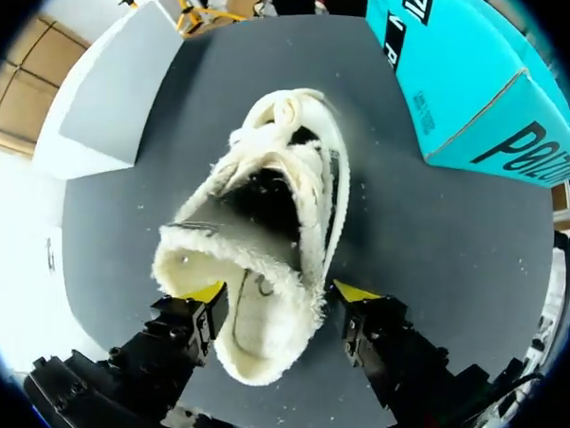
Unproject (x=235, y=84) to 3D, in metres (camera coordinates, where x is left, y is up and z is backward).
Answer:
(0.062, 0.166, -0.214)

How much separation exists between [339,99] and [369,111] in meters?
0.036

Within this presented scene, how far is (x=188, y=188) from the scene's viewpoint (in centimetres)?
20.7

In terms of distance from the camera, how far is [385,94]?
0.183m

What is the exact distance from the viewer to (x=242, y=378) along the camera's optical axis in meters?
0.127

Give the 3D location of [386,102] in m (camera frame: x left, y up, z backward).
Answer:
(-0.117, 0.127, -0.182)

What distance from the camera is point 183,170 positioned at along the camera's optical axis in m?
0.211

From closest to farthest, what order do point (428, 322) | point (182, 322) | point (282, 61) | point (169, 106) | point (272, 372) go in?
point (182, 322) → point (272, 372) → point (428, 322) → point (282, 61) → point (169, 106)

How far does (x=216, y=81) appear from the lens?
0.721ft

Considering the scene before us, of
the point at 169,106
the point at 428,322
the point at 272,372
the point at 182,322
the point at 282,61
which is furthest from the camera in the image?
the point at 169,106

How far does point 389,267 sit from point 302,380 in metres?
0.153

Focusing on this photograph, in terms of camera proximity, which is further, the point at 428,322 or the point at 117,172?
the point at 117,172

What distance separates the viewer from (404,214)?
0.168 meters

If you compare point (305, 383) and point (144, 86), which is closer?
point (305, 383)

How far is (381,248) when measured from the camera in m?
0.168

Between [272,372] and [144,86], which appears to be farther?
[144,86]

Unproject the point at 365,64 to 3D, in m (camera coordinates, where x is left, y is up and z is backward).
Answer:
(-0.106, 0.193, -0.191)

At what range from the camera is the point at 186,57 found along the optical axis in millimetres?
242

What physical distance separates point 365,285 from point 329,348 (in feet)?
0.245

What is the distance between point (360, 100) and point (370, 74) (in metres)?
0.051

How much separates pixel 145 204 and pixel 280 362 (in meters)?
0.239

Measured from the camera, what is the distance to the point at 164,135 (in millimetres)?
223

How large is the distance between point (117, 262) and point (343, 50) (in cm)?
45.0
